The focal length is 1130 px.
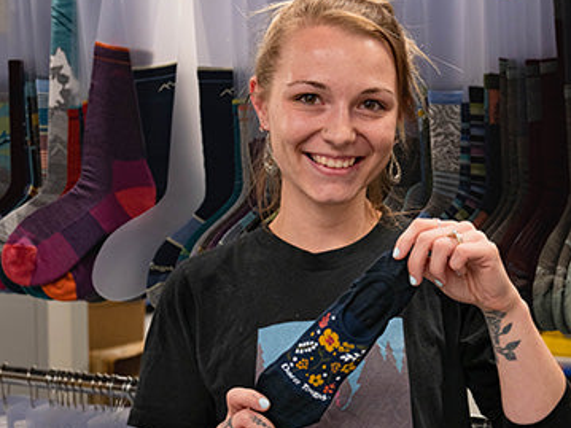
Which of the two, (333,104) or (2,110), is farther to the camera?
(2,110)

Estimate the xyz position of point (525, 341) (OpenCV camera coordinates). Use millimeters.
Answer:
(296, 157, 1383)

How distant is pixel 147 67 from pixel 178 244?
357 mm

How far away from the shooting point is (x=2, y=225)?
2.32 meters

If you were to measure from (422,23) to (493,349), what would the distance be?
792 mm

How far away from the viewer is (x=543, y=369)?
4.54 ft

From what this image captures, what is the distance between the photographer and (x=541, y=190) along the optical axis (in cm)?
196

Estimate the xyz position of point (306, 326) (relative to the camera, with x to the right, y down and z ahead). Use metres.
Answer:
(0.03, 0.15, 1.50)

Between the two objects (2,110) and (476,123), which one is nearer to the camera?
(476,123)

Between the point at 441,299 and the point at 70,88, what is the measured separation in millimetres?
1087

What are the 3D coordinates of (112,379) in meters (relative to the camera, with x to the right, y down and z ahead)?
(-0.35, 0.34, 2.31)

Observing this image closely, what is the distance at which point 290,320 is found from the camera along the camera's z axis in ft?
4.95

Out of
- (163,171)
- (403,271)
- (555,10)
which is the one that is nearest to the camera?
(403,271)

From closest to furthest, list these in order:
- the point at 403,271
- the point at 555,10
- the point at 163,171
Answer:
1. the point at 403,271
2. the point at 555,10
3. the point at 163,171

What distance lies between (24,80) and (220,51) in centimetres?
48

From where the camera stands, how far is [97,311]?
361 cm

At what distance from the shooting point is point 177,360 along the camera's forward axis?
61.5 inches

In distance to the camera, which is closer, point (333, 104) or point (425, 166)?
point (333, 104)

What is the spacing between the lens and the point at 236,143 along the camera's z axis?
218 cm

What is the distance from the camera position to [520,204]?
6.48ft

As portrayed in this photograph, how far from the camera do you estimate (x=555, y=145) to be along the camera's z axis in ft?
6.39

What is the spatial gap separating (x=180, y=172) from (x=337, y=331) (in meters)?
1.00

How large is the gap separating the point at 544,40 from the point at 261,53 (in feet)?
1.98
